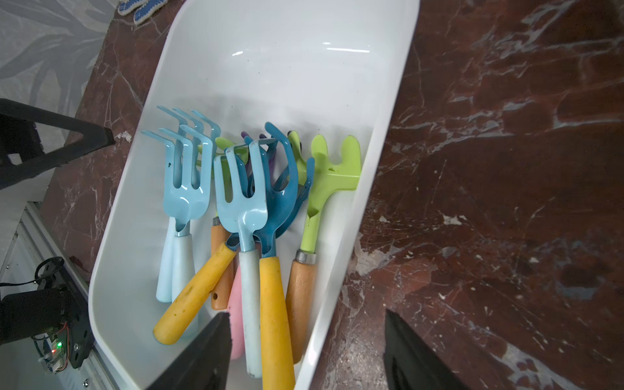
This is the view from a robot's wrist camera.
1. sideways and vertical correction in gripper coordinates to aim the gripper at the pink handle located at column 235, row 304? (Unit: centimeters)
6.8 left, 9.1 down
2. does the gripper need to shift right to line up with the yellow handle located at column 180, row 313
No.
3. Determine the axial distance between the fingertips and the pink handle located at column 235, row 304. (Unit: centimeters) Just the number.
8.1
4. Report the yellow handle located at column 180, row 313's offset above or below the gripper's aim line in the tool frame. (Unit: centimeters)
8.5 down
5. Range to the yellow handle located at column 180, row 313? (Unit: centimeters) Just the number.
19.4
